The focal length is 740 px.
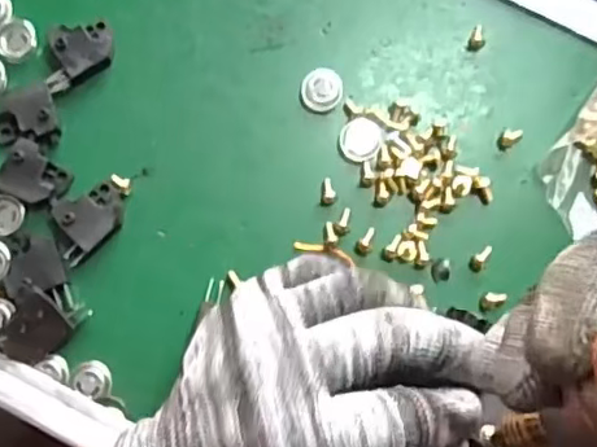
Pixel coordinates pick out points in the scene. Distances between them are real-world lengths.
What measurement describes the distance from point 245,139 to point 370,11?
85 millimetres

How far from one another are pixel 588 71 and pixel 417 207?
10.2 cm

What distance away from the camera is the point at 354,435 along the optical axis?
0.212 metres

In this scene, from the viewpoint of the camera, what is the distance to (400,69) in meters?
0.343

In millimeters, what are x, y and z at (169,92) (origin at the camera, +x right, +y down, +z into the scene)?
(-58, -59, 333)

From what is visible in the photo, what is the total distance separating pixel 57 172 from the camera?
31.6 centimetres

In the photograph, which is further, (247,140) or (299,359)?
(247,140)

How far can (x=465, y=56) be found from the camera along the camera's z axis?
1.139 ft

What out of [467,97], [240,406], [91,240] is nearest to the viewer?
[240,406]

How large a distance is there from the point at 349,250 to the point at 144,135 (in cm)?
10.4

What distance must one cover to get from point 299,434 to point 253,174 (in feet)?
0.476

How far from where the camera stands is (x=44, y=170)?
0.314m

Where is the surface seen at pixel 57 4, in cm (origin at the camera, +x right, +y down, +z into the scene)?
(-11.0, -10.0, 33.1)

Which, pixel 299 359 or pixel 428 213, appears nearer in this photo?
pixel 299 359

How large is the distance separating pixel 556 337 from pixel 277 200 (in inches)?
7.03

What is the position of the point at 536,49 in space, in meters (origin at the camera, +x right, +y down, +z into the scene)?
(0.109, -0.080, 0.347)

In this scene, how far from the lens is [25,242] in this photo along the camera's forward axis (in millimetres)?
308

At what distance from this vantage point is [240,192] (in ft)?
1.081

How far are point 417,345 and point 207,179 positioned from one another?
13.7 cm

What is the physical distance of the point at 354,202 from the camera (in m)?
0.329

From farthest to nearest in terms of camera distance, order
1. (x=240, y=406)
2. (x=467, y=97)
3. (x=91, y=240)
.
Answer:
1. (x=467, y=97)
2. (x=91, y=240)
3. (x=240, y=406)

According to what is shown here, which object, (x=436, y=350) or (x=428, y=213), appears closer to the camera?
(x=436, y=350)

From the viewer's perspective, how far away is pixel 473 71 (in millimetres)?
347
